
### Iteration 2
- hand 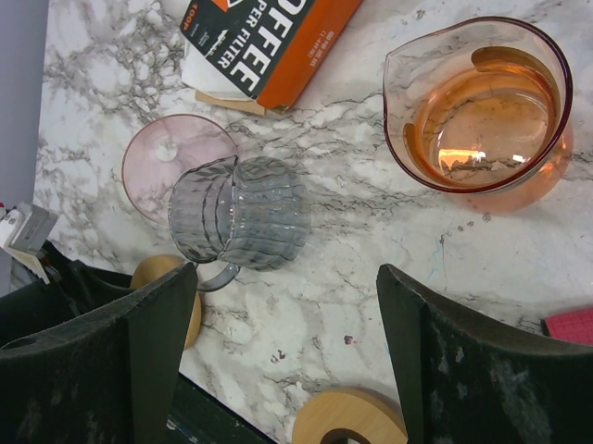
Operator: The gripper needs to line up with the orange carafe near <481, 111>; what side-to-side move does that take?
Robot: 5.4 in to the right or so.
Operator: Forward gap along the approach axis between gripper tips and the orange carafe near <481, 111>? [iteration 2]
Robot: 5.8 in or so.

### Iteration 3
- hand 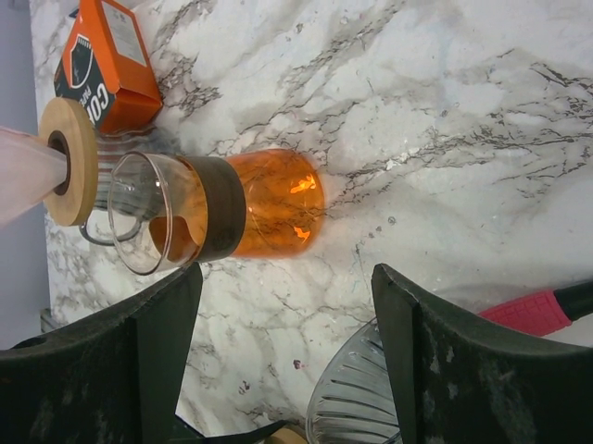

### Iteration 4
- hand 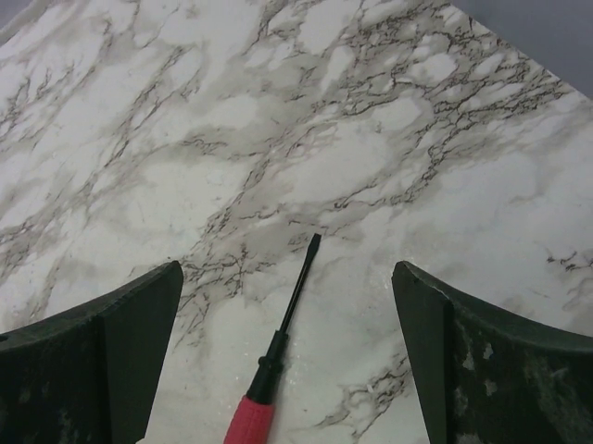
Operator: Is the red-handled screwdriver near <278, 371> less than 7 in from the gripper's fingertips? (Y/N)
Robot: Y
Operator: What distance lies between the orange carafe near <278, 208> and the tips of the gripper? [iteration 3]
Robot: approx 4.1 in
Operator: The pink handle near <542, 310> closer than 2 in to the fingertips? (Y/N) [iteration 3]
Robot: N
